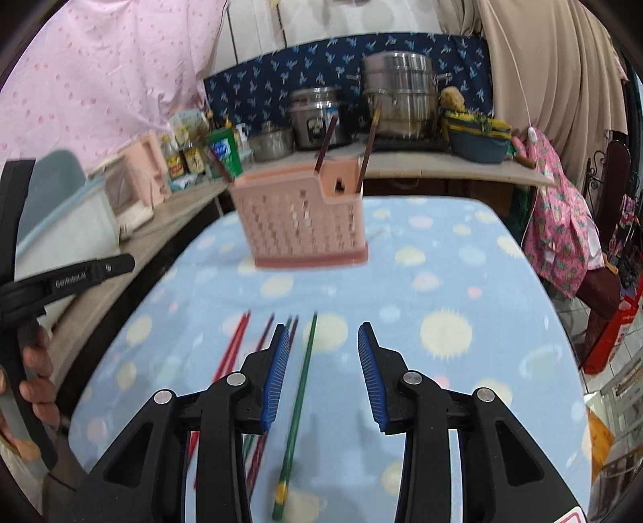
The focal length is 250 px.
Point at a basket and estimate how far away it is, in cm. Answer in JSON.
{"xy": [295, 217], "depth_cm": 33.4}
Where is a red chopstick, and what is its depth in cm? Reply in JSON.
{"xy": [257, 456], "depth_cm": 17.4}
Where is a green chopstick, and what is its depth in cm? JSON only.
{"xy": [284, 478], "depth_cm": 15.5}
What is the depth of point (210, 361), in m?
0.269
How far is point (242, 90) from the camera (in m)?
0.980
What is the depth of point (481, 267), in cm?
31.3
